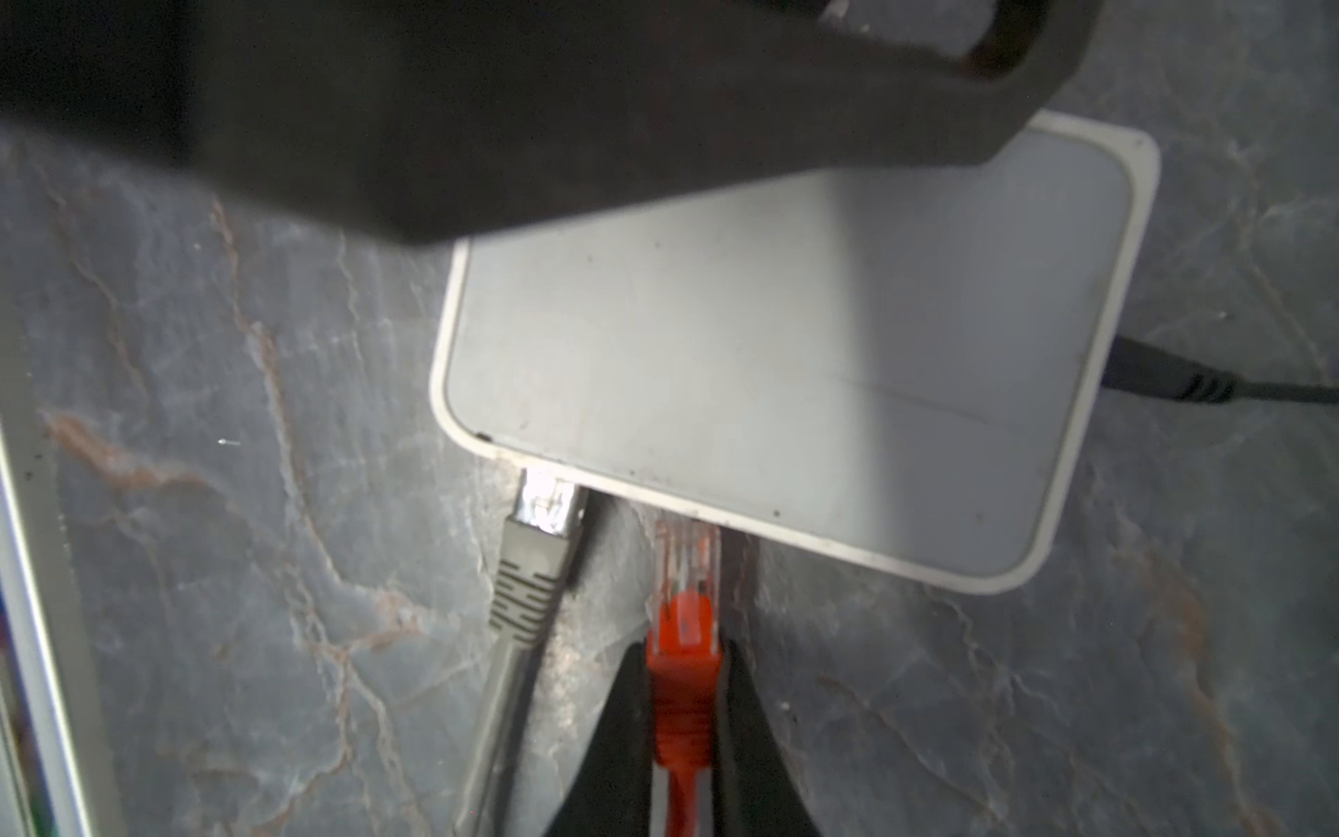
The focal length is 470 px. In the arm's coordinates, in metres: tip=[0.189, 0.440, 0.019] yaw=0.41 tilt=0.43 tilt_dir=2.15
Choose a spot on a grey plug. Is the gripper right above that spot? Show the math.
Grey plug: at (538, 535)
Where the gripper would land: (674, 648)
Gap right in the image ≈ -0.026 m
Gap up in the image ≈ 0.025 m
Image right, in the arm's axes = (cos(yaw), sin(yaw)) = (cos(0.41), sin(0.41)) = (0.917, 0.399)
Image up, in the arm's axes = (-sin(yaw), cos(yaw)) = (-0.399, 0.917)
Move = gap right × image right + gap up × image up = -0.026 × (0.917, 0.399) + 0.025 × (-0.399, 0.917) = (-0.034, 0.013) m
New position = tip + move = (0.189, 0.440) + (-0.034, 0.013) = (0.155, 0.453) m
Length of the move = √((-0.034)² + 0.013²) = 0.036 m
Lined up (within 0.02 m)? 0.036 ≥ 0.02, so no
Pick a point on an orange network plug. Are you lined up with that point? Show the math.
Orange network plug: at (688, 601)
Where the gripper would land: (674, 648)
Gap right in the image ≈ 0.005 m
Gap up in the image ≈ 0.015 m
Image right, in the arm's axes = (cos(yaw), sin(yaw)) = (cos(0.41), sin(0.41)) = (0.917, 0.399)
Image up, in the arm's axes = (-sin(yaw), cos(yaw)) = (-0.399, 0.917)
Move = gap right × image right + gap up × image up = 0.005 × (0.917, 0.399) + 0.015 × (-0.399, 0.917) = (-0.001, 0.016) m
New position = tip + move = (0.189, 0.440) + (-0.001, 0.016) = (0.188, 0.456) m
Length of the move = √((-0.001)² + 0.016²) = 0.016 m
Lined up (within 0.02 m)? 0.016 < 0.02, so yes
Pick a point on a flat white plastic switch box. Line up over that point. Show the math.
Flat white plastic switch box: at (796, 347)
Where the gripper would land: (674, 648)
Gap right in the image ≈ 0.023 m
Gap up in the image ≈ 0.060 m
Image right, in the arm's axes = (cos(yaw), sin(yaw)) = (cos(0.41), sin(0.41)) = (0.917, 0.399)
Image up, in the arm's axes = (-sin(yaw), cos(yaw)) = (-0.399, 0.917)
Move = gap right × image right + gap up × image up = 0.023 × (0.917, 0.399) + 0.060 × (-0.399, 0.917) = (-0.003, 0.064) m
New position = tip + move = (0.189, 0.440) + (-0.003, 0.064) = (0.186, 0.504) m
Length of the move = √((-0.003)² + 0.064²) = 0.064 m
Lined up before moving (within 0.02 m)? 0.064 ≥ 0.02, so no
